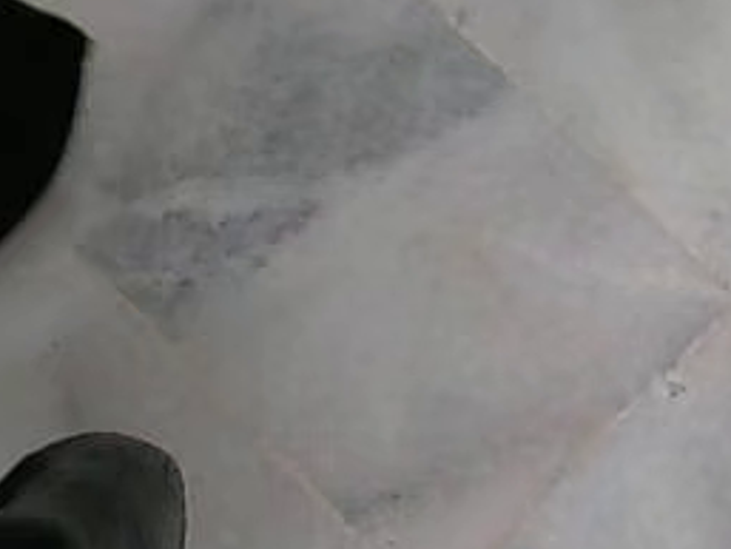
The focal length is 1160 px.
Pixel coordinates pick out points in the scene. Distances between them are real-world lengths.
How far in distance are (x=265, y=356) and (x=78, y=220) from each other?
5.20 inches

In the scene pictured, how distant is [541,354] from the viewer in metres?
0.632

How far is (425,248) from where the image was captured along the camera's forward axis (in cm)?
64.5

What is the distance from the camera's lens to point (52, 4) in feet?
2.183

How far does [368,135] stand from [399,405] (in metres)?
0.154

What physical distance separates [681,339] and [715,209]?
7.8cm

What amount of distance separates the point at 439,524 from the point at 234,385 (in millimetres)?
138

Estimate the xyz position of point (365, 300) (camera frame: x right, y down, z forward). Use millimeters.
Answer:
(0, 14, 642)

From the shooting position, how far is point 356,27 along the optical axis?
0.668 metres

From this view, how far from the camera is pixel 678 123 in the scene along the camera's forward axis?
25.79 inches

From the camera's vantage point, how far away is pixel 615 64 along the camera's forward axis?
0.660 metres

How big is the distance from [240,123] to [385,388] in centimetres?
17.1

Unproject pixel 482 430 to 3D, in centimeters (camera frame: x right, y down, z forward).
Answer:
(6.5, 8.6, 62.6)

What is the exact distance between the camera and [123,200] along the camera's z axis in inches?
25.82

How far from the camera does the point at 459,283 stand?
64.0cm

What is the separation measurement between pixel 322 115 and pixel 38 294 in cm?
19.0

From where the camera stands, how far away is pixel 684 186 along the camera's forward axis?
0.650 m

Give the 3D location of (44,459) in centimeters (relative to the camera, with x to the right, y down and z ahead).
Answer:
(-2.5, 1.5, 9.0)
